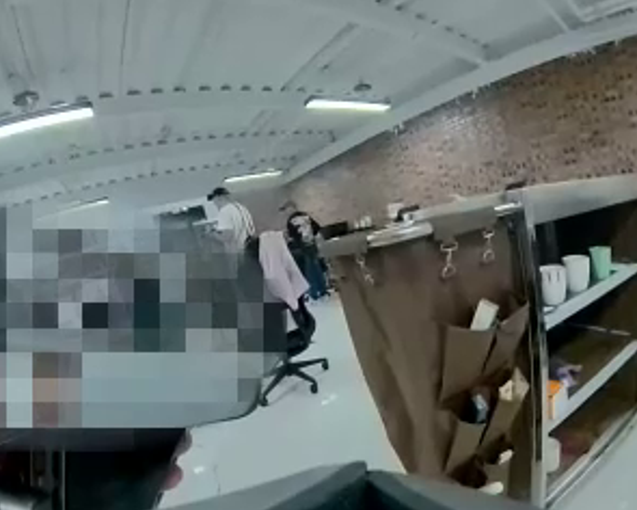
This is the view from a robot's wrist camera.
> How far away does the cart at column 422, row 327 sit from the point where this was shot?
~54 centimetres.
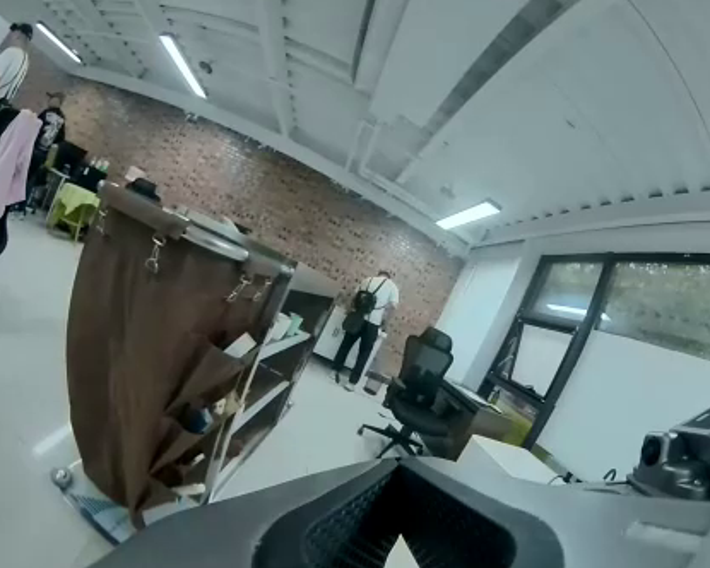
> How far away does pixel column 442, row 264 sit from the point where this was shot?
~386 centimetres.
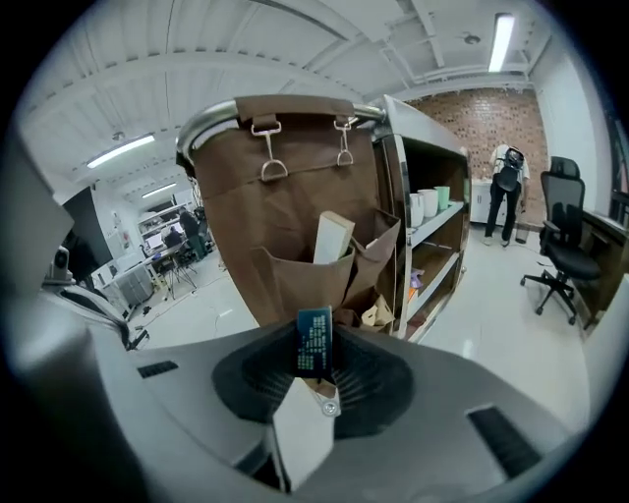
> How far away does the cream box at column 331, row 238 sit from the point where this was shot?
~14 centimetres.
